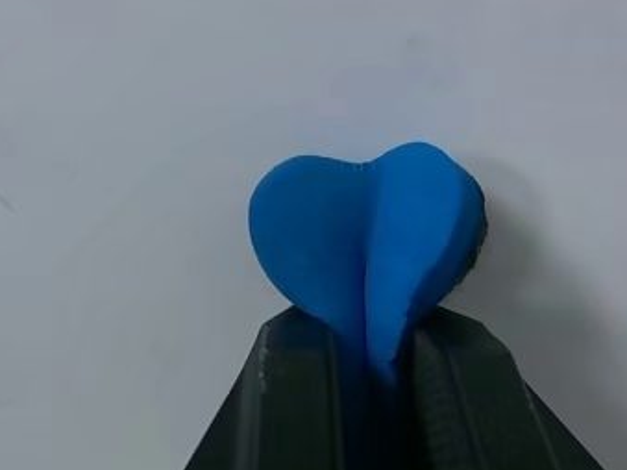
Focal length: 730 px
In this picture, how far from the camera is the spot at pixel column 478, row 248, in cm? Use a full sentence.
The distance from the camera to the spot at pixel column 478, row 248 is 9.4 cm.
Please tell me whether the spot at pixel column 448, row 376 or the spot at pixel column 34, row 206 is farther from the camera. Use a full sentence.
Of the spot at pixel column 448, row 376 and the spot at pixel column 34, row 206, the one farther from the camera is the spot at pixel column 34, row 206.
Tell me by how much the spot at pixel column 344, row 261 is farther from the camera than the spot at pixel column 289, row 446. Answer in cm. Use a full sentence.
The camera's distance to the spot at pixel column 344, row 261 is greater than its distance to the spot at pixel column 289, row 446 by 2.6 cm.
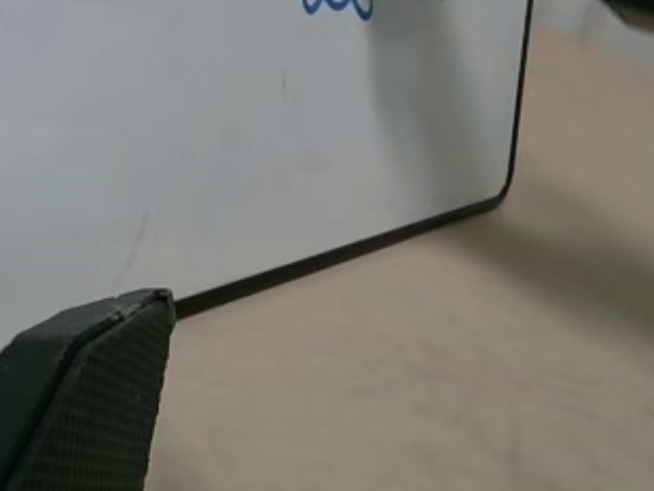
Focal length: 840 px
In this picture, how far from the camera is the spot at pixel column 5, row 439, in cm? Use a full sentence.
The distance from the camera to the spot at pixel column 5, row 439 is 6.7 cm.
Please tell me whether the spot at pixel column 92, row 3 or the spot at pixel column 197, row 153 is farther from the camera. Use a full sentence.
Of the spot at pixel column 92, row 3 and the spot at pixel column 197, row 153, the one farther from the camera is the spot at pixel column 197, row 153.
Tell me by how much the spot at pixel column 422, row 257 is farther from the camera than the spot at pixel column 316, row 326. Answer in cm. Use a full sentence.
The camera's distance to the spot at pixel column 422, row 257 is greater than its distance to the spot at pixel column 316, row 326 by 5.3 cm.
